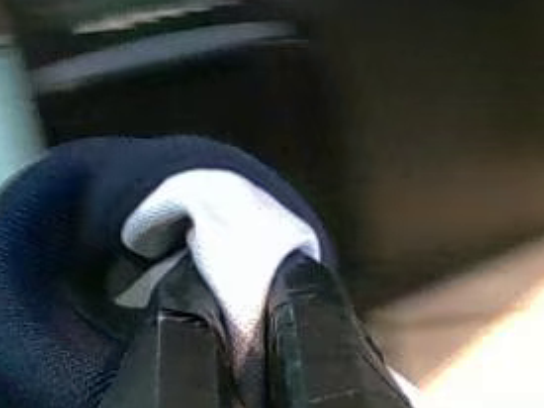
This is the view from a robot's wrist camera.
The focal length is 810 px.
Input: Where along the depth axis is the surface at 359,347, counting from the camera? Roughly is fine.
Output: approximately 8 centimeters
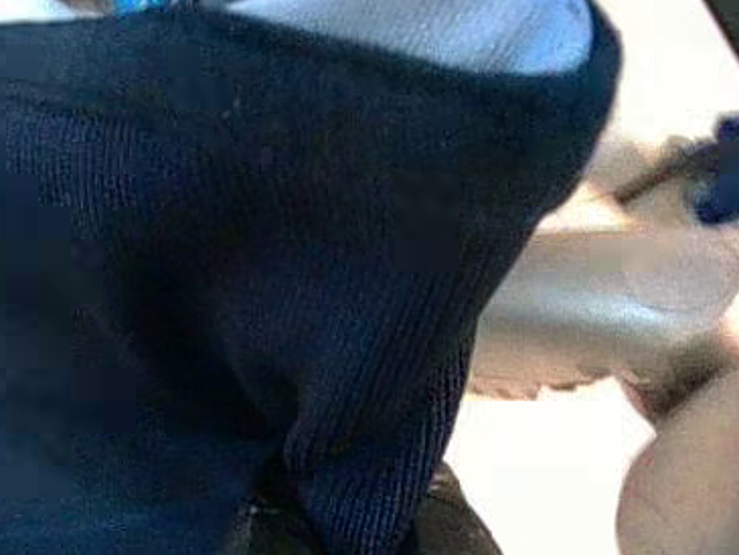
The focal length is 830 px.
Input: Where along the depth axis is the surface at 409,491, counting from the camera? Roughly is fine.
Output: approximately 8 centimeters
